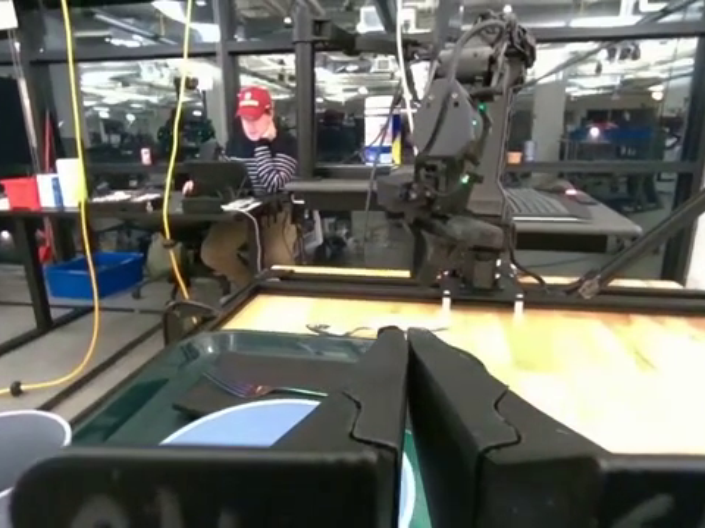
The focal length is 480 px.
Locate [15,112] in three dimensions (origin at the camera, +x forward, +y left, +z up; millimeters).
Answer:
(3497, 2520, 1136)

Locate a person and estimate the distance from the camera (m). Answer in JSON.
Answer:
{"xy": [257, 147], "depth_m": 2.437}

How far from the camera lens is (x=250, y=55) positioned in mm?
3391

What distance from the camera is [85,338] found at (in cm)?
260.4

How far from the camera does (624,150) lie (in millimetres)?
3159

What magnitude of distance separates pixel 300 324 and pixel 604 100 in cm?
321.1

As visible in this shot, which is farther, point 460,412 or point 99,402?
point 99,402

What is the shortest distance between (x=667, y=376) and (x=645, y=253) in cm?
22.5

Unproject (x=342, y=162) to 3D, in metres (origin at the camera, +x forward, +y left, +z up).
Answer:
(1.265, 0.026, 0.270)

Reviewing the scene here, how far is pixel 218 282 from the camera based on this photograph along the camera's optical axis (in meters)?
2.96

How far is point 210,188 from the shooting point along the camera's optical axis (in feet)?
7.25

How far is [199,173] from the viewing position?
88.12 inches

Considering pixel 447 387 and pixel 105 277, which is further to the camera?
pixel 105 277

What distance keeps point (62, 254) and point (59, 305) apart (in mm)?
650

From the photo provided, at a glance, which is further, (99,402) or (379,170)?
(379,170)

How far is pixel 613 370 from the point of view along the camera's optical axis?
52.8 cm

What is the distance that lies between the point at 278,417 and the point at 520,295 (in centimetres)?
49.5

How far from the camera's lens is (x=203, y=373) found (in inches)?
20.21
